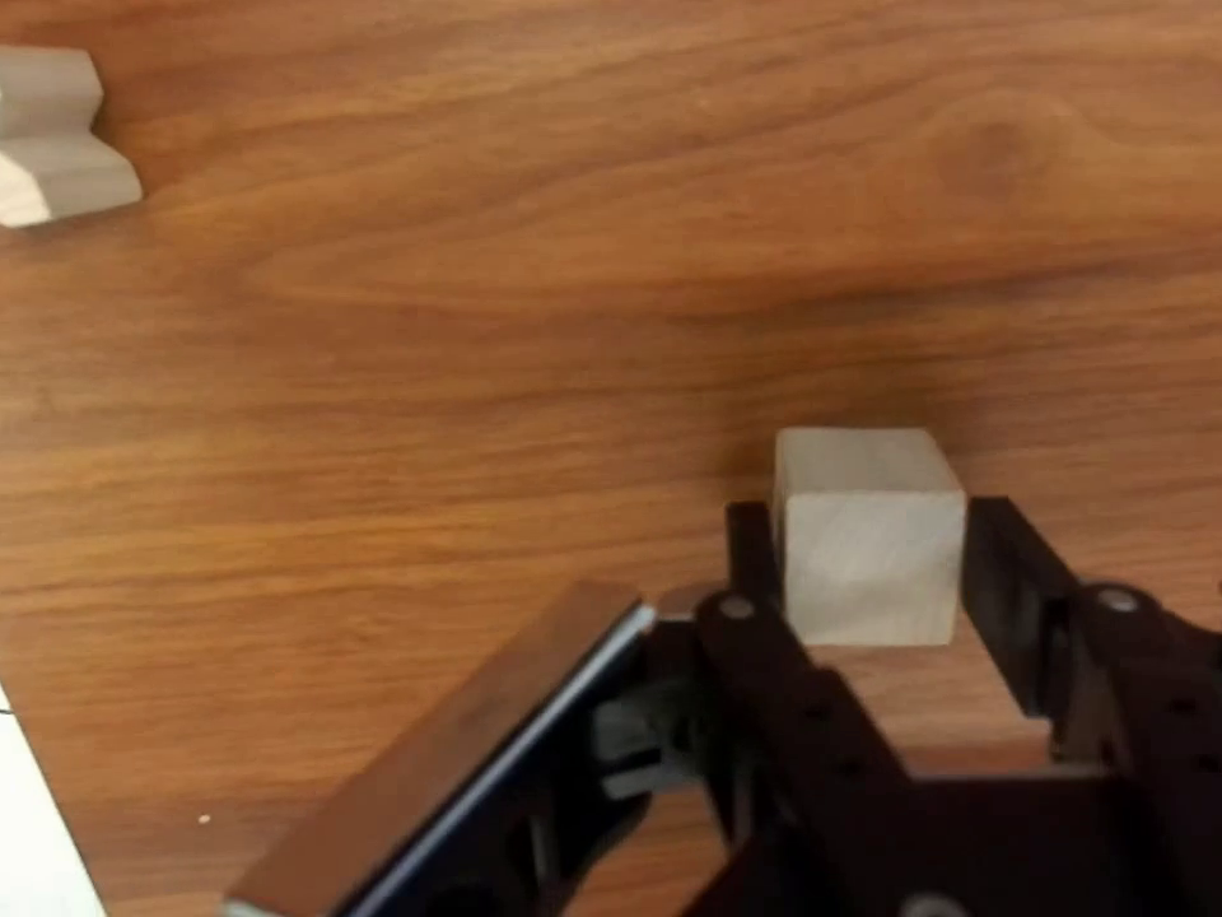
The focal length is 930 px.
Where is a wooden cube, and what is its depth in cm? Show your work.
Position in the image: (875, 568)
Edges: (774, 536), (963, 539)
Size in the image = sqrt((963 - 774)^2 + (539 - 536)^2) = 189 px
Physical size: about 3.0 cm
Distance = focal length * physical size / size in the image = 930 * 3.0 / 189 = 14.8 cm
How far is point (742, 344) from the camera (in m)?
0.17
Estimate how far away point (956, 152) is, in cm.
15.6
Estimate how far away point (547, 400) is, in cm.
17.3
